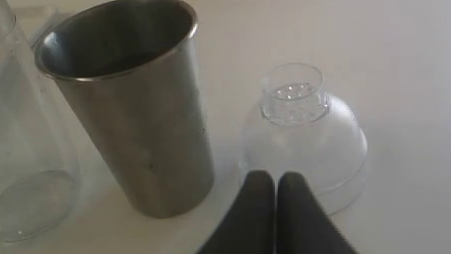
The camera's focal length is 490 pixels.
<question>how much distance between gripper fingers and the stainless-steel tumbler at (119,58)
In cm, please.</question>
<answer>Approximately 22.8cm</answer>
